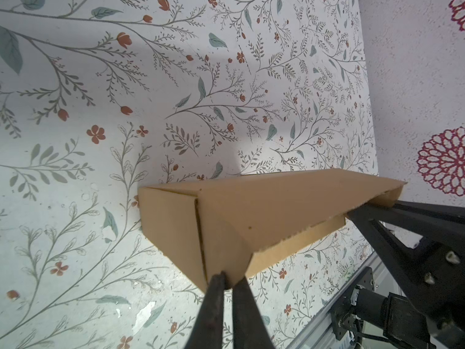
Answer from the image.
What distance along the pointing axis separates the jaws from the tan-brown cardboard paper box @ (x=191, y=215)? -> 0.04 meters
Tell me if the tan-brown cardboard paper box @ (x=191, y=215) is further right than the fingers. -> No
